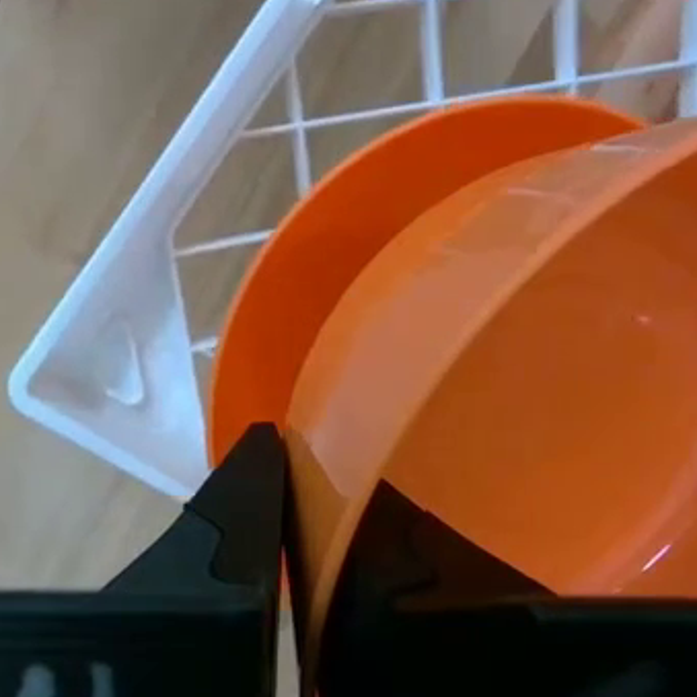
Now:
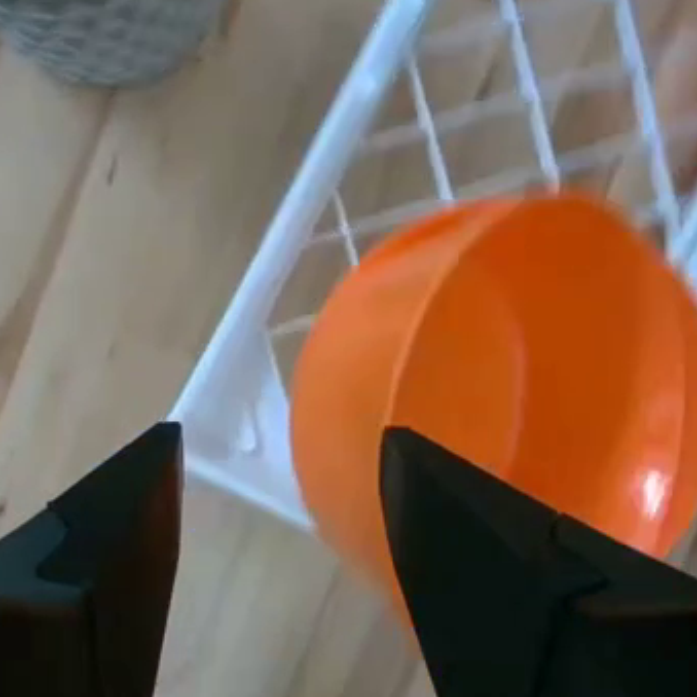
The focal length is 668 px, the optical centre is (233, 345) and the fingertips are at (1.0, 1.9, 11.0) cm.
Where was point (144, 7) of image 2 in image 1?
out of view
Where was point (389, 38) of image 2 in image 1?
out of view
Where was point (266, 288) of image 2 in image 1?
[179, 192]
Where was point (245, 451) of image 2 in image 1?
[126, 403]
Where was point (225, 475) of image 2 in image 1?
[88, 434]
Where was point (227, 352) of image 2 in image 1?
[112, 273]
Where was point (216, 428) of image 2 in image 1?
[89, 368]
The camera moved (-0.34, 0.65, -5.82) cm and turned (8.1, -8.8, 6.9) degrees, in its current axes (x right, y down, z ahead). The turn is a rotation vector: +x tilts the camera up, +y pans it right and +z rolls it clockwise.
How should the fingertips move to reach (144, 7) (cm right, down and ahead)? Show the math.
In image 1: out of view, so can't triangulate
Depth by eye: about 26.2 cm
Right of the camera = (x - centre x) * depth / focal length = (144 - 233) * 26.2 / 668 = -3.5 cm
Down from the camera = (y - centre y) * depth / focal length = (7 - 345) * 26.2 / 668 = -13.3 cm
From the fingertips = (right, down, depth) - fingertips = (-3.5, -13.3, 26.2) - (1.0, 1.9, 11.0) = (-4.5, -15.2, 15.2) cm
Would the fingertips close on that exact spot? no
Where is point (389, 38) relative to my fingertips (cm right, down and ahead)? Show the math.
In image 1: out of view, so can't triangulate
Depth by eye: about 22.4 cm
Right of the camera = (x - centre x) * depth / focal length = (389 - 233) * 22.4 / 668 = 5.2 cm
Down from the camera = (y - centre y) * depth / focal length = (38 - 345) * 22.4 / 668 = -10.3 cm
From the fingertips = (right, down, depth) - fingertips = (5.2, -10.3, 22.4) - (1.0, 1.9, 11.0) = (4.2, -12.2, 11.4) cm
Would the fingertips close on that exact spot? no
